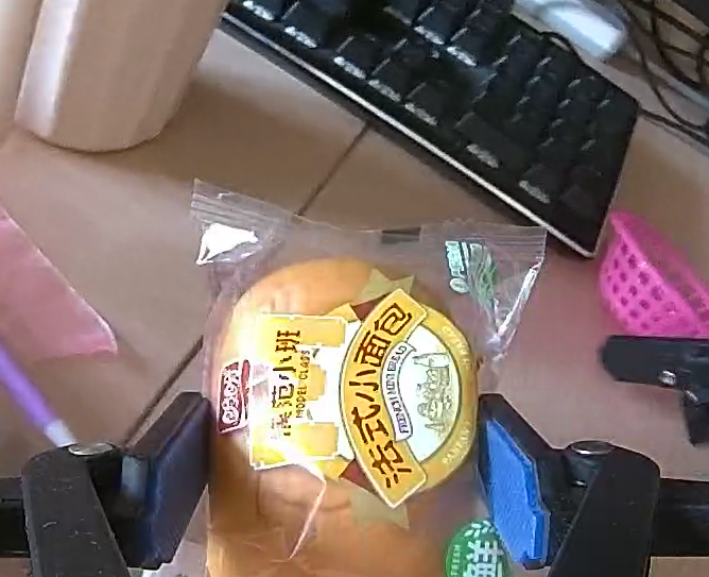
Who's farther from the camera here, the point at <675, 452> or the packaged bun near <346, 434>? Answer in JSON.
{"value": "point at <675, 452>"}
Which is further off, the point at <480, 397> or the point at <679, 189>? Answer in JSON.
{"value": "point at <679, 189>"}
